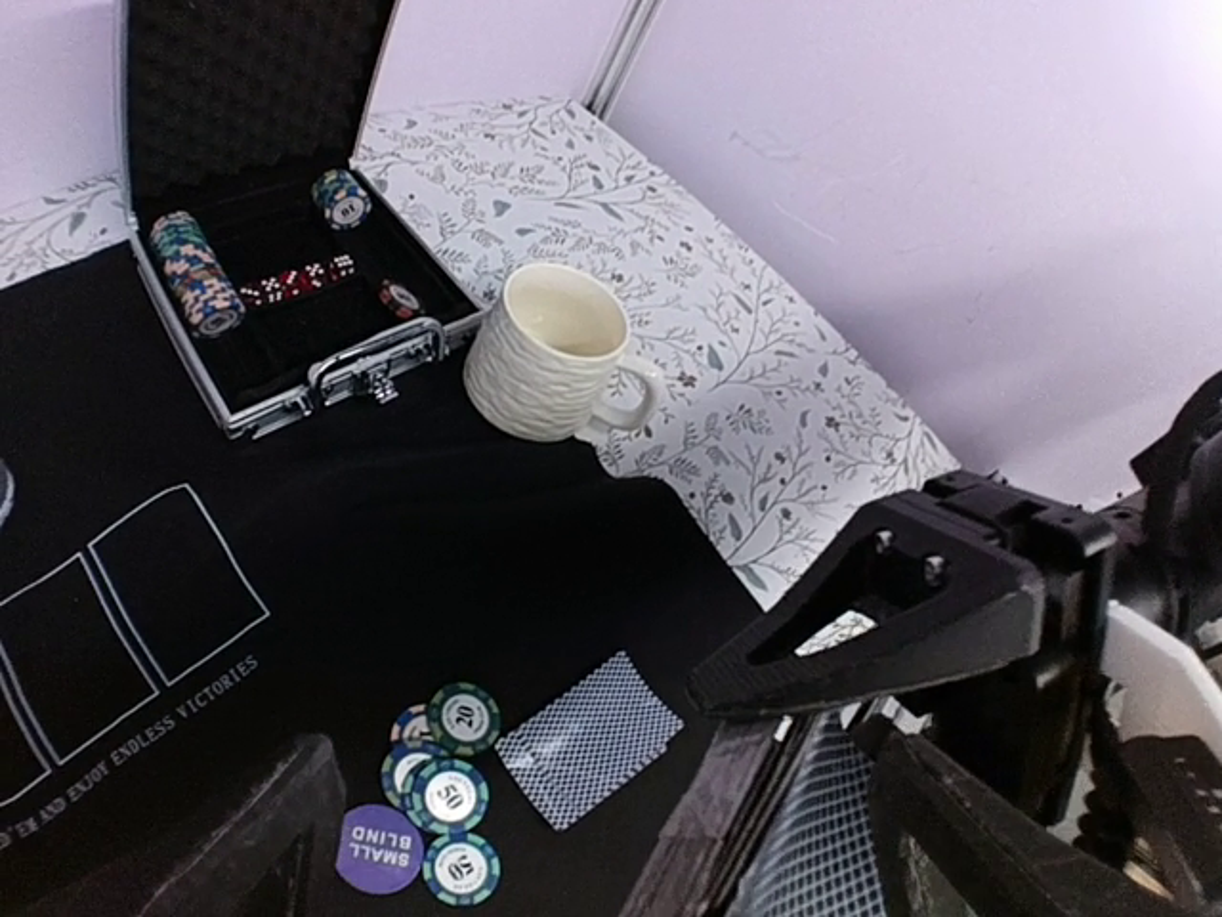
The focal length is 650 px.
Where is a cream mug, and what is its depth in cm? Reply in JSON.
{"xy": [548, 402], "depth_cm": 41.7}
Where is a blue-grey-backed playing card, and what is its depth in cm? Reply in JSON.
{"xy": [600, 734], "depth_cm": 35.0}
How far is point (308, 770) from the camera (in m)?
0.083
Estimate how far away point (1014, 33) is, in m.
0.480
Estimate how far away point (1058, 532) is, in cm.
12.3
